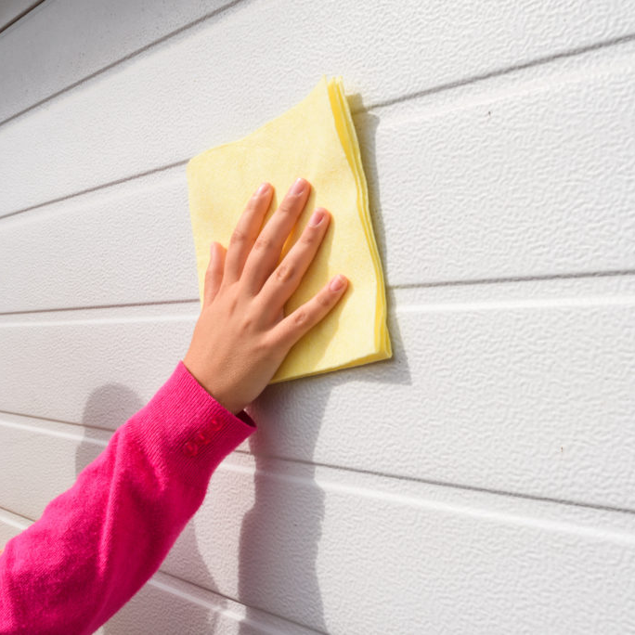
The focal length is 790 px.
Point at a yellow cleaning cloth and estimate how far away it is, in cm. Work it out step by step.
Pixel: (332, 188)
Endpoints: (269, 123), (355, 365)
Apparent size = √((355 − 269)² + (365 − 123)²) = 257 px
True size ≈ 18.0 cm
Distance from the camera = focal length × true size ÷ apparent size = 790 × 18.0 ÷ 257 = 55.3 cm
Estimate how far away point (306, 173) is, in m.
0.558
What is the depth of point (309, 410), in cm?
58.9
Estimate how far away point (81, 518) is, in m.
0.566
